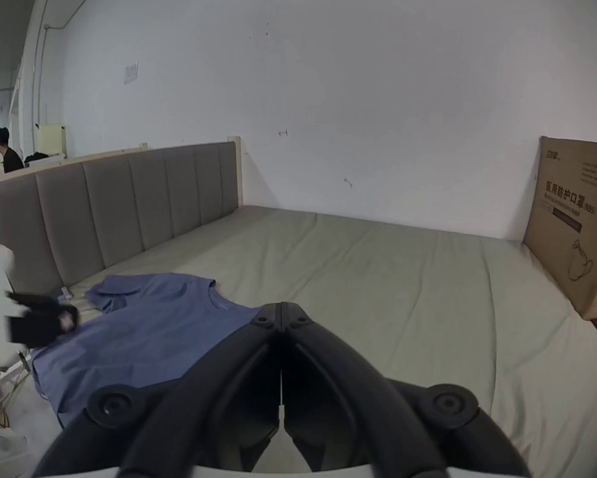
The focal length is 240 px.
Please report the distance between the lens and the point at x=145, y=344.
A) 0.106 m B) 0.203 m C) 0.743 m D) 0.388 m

D) 0.388 m

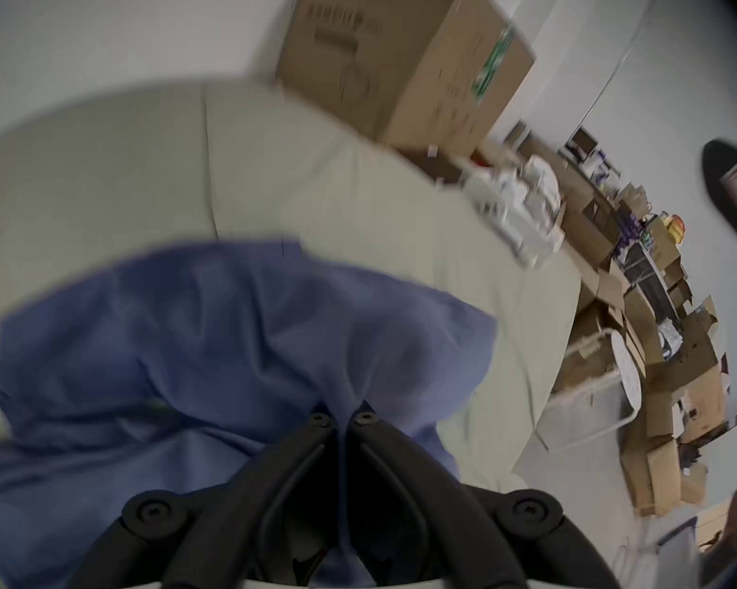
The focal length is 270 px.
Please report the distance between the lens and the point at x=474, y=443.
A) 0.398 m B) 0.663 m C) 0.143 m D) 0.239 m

D) 0.239 m

